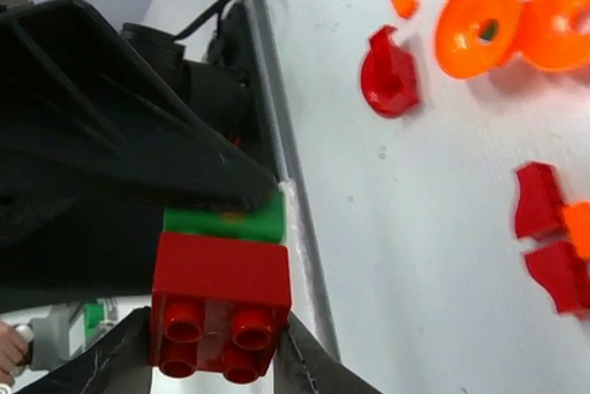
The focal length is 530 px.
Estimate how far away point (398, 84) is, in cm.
31.4
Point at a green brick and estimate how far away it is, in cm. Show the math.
Location: (263, 226)
Edges: (165, 217), (284, 217)
Size in the image = 284 - 165 = 119 px
Physical size ≈ 3.2 cm
Distance from the camera = focal length × physical size / size in the image = 530 × 3.2 / 119 = 14.3 cm
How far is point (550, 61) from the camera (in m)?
0.23
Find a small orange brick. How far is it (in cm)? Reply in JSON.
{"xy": [582, 226], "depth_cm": 22.4}
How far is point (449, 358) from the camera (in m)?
0.29
